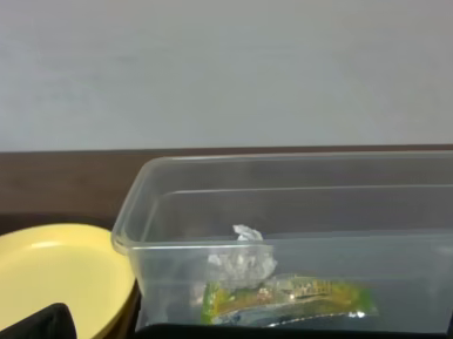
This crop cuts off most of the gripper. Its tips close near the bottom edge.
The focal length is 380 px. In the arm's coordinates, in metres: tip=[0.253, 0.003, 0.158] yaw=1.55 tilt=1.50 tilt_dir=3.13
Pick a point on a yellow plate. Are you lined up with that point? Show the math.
Yellow plate: pixel (44, 265)
Spot straight below the gripper: below the picture
Gap right in the picture ~ -0.211 m
Gap up in the picture ~ 0.222 m
Picture right, in the arm's axes = (cos(yaw), sin(yaw)) = (cos(1.55), sin(1.55)) = (0.021, 1.000)
Picture up, in the arm's axes = (-sin(yaw), cos(yaw)) = (-1.000, 0.021)
Move = gap right * picture right + gap up * picture up = -0.211 * (0.021, 1.000) + 0.222 * (-1.000, 0.021) = (-0.226, -0.206) m
Goal = tip + move = (0.253, 0.003) + (-0.226, -0.206) = (0.027, -0.203) m
Distance to move = sqrt((-0.226)**2 + (-0.206)**2) = 0.306 m
Lined up (within 0.02 m)? 0.306 >= 0.02, so no
